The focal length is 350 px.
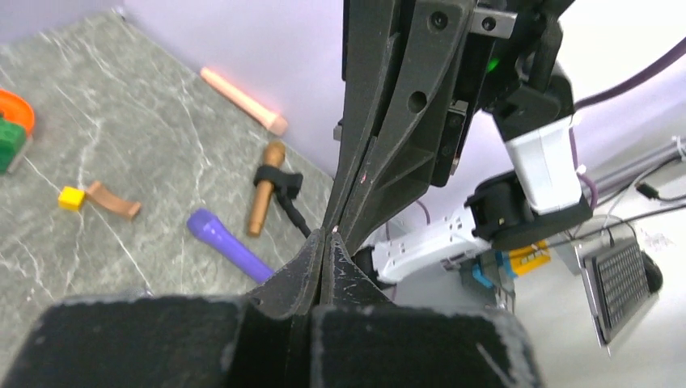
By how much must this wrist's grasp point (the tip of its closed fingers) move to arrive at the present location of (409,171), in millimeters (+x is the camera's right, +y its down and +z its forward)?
(40, -30, 28)

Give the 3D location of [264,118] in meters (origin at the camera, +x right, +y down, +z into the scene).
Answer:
(-0.183, -0.185, 0.830)

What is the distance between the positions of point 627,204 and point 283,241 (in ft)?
2.221

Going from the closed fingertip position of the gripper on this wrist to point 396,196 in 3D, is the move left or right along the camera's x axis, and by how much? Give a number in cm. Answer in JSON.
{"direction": "right", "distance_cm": 3.5}

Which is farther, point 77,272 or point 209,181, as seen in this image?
point 209,181

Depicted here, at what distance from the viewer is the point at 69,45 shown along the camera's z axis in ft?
2.172

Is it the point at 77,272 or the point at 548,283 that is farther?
the point at 548,283

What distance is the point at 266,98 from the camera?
82.6cm

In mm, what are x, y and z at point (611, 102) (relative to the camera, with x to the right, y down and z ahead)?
(500, -174, 639)

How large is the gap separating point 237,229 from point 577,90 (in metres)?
0.680

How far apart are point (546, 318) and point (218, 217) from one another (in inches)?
48.42

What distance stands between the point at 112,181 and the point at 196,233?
0.164 metres

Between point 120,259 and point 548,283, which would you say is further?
point 548,283

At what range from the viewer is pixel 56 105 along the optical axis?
0.593m

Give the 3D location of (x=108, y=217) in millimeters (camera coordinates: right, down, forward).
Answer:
(-372, 35, 552)

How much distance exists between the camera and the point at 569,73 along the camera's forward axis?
61.6cm

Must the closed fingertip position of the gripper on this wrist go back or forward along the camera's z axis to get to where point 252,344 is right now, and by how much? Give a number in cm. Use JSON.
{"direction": "back", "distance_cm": 10.8}

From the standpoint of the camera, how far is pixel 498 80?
0.251 meters

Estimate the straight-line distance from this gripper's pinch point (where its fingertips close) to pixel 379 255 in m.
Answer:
0.471

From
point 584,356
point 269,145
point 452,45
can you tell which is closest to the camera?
point 452,45

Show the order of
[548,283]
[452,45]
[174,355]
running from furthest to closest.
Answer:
[548,283] → [452,45] → [174,355]

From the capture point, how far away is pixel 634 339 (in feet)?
4.012

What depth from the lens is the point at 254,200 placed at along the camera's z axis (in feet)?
2.273

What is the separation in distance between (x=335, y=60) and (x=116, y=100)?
1.415 ft

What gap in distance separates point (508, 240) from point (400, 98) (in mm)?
374

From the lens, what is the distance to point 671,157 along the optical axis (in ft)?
1.947

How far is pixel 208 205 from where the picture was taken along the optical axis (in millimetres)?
657
